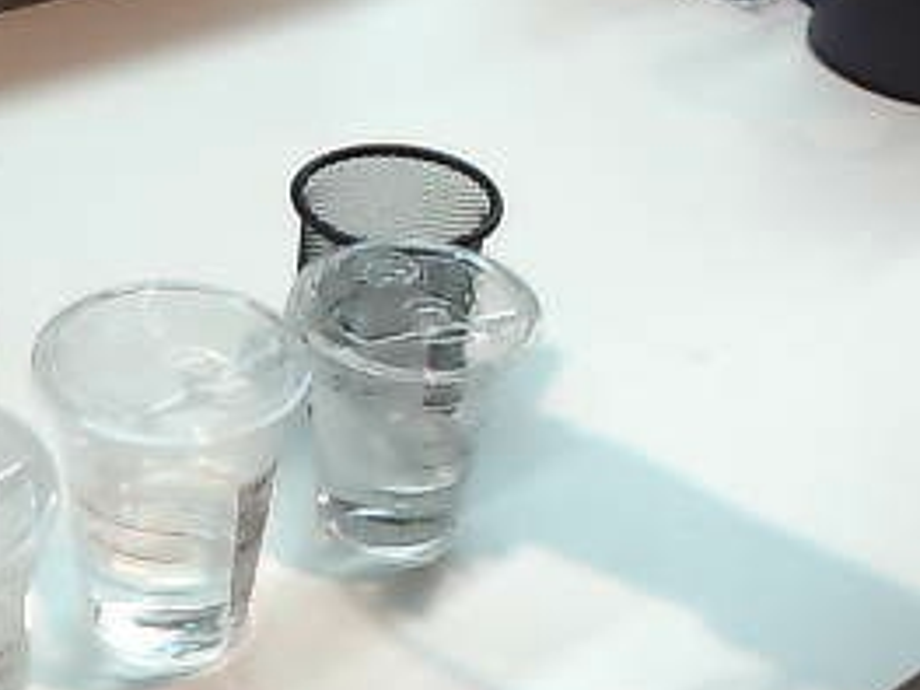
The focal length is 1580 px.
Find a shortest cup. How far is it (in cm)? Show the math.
Location: (414, 327)
Edges: (327, 530), (440, 243)
Size in pixels = √((440 − 327)² + (530 − 243)²) = 308 px
True size ≈ 12.3 cm
Distance from the camera = focal length × true size / size in pixels = 1580 × 12.3 / 308 = 63.1 cm
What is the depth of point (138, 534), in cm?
54.8
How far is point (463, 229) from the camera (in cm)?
68.6
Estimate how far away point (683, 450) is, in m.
0.720
